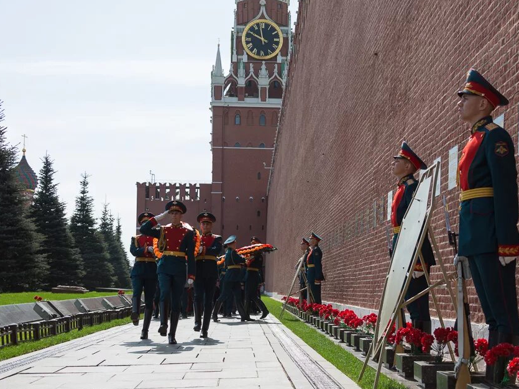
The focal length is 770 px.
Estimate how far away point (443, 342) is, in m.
6.051
